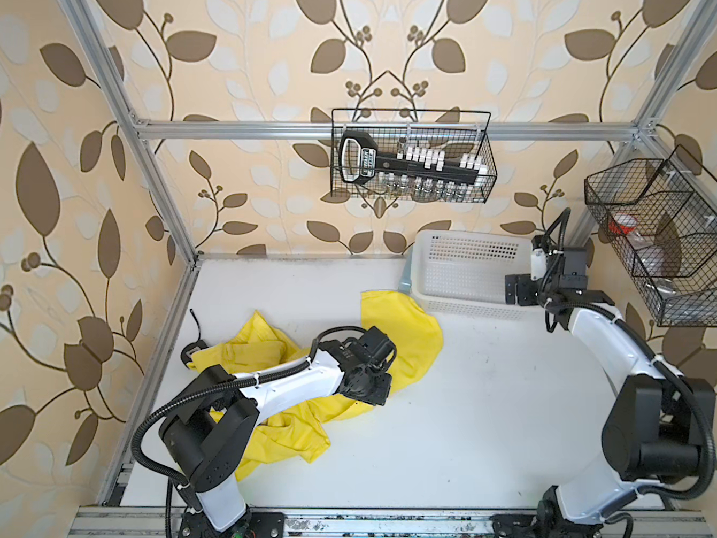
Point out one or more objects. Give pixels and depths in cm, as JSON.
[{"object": "red capped item in basket", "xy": [624, 223], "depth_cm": 82.1}]
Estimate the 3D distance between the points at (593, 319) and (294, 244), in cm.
86.5
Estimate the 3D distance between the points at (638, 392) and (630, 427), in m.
0.04
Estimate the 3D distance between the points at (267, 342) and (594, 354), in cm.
69.8
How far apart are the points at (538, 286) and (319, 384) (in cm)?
49.3
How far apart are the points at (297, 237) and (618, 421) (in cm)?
94.6
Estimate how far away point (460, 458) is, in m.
0.85
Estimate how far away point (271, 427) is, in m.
0.83
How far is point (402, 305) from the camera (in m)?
1.11
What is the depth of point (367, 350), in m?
0.70
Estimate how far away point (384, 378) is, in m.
0.78
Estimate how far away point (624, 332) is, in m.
0.56
